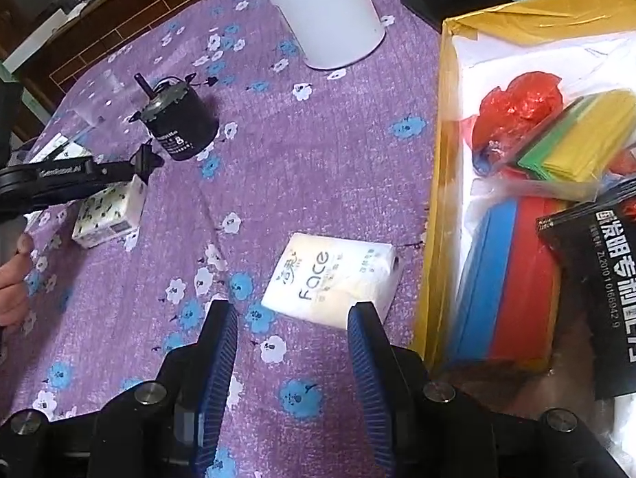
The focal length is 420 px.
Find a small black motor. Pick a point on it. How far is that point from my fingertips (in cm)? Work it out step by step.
Where the fingertips would meet: at (288, 320), depth ~ 12.9 cm
Small black motor: at (176, 130), depth ~ 37.2 cm
Forward = object depth - fingertip depth = 37.2 - 12.9 = 24.3 cm
Right of the fingertips ~ -10.0 cm
Down from the fingertips ~ -10.3 cm
Straight-line distance = sqrt(forward**2 + right**2 + down**2) = sqrt(24.3**2 + (-10.0)**2 + (-10.3)**2) = 28.2 cm
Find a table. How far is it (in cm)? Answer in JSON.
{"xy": [310, 157], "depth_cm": 30.7}
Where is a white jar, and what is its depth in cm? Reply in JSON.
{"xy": [323, 3], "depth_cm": 32.4}
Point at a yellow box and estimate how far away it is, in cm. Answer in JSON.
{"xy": [440, 144], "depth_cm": 20.4}
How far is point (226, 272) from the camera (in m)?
0.278
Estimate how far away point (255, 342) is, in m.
0.232
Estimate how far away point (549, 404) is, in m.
0.119
